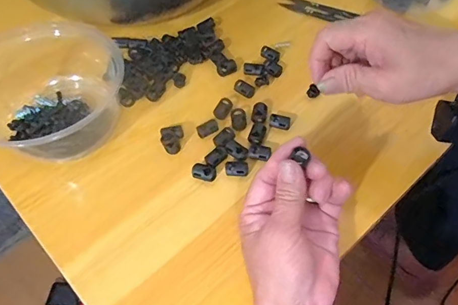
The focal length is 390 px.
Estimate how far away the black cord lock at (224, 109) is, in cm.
38.1
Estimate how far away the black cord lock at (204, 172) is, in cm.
34.5
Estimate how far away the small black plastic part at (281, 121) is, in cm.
37.6
